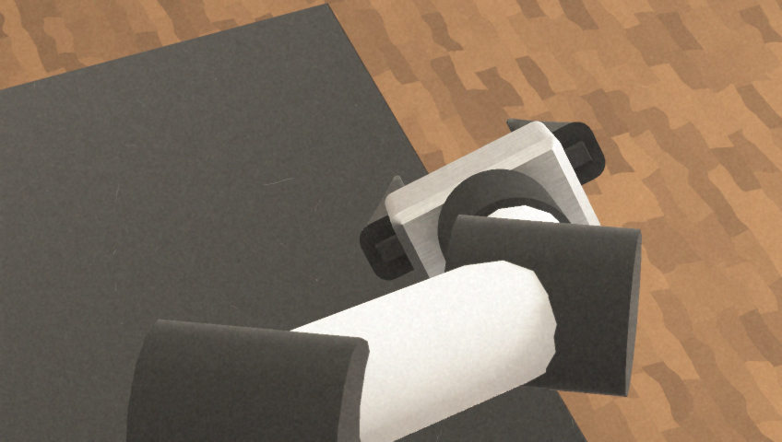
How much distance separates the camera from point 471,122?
8.678 ft

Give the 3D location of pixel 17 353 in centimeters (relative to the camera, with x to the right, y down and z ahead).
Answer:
(-25.2, 8.9, 149.7)

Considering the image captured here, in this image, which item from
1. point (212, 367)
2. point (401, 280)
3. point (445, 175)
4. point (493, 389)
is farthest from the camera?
point (401, 280)

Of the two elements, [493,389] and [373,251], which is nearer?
[493,389]

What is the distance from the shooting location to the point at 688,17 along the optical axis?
2772 mm

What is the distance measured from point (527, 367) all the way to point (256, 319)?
77.9 centimetres

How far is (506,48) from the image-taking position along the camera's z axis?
2745 millimetres

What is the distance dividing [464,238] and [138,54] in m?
1.00

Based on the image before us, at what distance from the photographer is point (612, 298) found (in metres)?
0.74

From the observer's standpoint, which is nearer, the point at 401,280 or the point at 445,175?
the point at 445,175

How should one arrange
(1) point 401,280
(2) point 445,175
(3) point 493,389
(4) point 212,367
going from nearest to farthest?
(4) point 212,367 < (3) point 493,389 < (2) point 445,175 < (1) point 401,280

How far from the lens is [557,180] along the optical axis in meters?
0.91

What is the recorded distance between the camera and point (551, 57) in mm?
2727

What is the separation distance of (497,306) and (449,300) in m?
0.02

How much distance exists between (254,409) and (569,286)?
0.14 m

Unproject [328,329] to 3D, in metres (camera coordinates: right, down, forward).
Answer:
(-0.019, 0.034, 0.695)

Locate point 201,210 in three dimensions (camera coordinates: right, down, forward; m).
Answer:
(-0.136, -0.008, 1.593)

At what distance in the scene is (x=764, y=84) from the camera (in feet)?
8.75

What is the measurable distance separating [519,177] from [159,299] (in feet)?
2.21

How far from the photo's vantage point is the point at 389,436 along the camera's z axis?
2.301 ft

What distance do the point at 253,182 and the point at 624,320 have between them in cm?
88.9

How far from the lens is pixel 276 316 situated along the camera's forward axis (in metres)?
1.51
